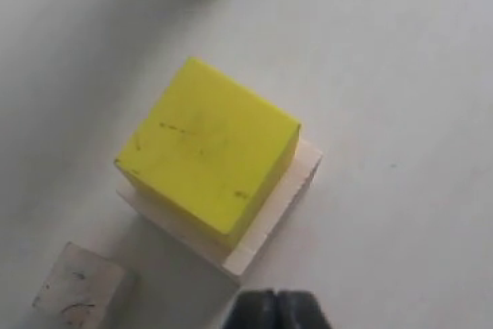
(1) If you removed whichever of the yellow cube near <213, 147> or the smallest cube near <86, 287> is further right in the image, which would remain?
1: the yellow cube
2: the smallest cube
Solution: 2
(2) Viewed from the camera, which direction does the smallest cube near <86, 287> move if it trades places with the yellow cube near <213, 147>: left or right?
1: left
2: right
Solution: 2
